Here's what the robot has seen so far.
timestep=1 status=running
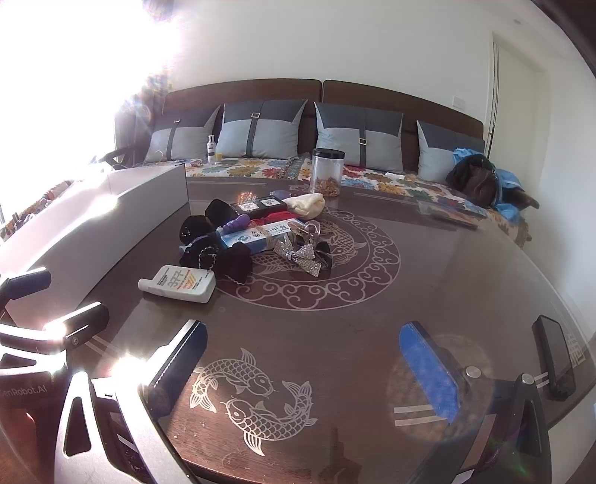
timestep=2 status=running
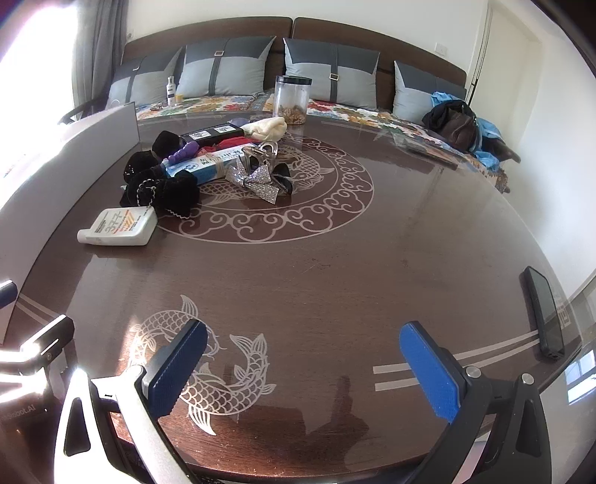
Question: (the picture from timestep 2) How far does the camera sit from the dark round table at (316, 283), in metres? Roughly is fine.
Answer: Somewhere near 0.20 m.

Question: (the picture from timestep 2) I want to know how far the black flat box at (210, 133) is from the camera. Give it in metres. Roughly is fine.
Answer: The depth is 0.32 m.

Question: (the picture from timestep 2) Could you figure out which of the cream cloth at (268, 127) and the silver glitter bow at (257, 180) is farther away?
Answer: The more distant is the cream cloth.

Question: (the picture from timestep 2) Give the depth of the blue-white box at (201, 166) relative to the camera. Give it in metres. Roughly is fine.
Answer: It's roughly 0.26 m from the lens.

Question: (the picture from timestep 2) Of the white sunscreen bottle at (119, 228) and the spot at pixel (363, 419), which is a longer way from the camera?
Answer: The white sunscreen bottle at (119, 228) is further away.

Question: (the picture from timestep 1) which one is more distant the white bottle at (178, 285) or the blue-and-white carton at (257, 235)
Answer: The blue-and-white carton, I'd say.

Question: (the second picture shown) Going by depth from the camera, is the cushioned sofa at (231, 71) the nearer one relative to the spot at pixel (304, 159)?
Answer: no

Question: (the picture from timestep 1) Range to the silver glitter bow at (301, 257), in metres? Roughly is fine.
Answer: Its depth is about 0.32 m.

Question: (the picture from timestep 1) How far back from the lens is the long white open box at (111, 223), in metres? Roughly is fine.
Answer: That's 0.28 m.

